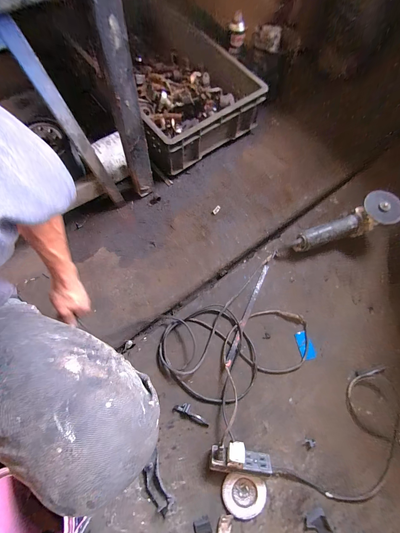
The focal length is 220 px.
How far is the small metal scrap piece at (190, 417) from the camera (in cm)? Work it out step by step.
Endpoints: (177, 405), (207, 427)
Actual span ≈ 8.9 cm
Apparent span = √((207 − 177)² + (427 − 405)²) = 37 px
Depth = focal length × actual span / apparent span = 220 × 8.9 / 37 = 52.9 cm
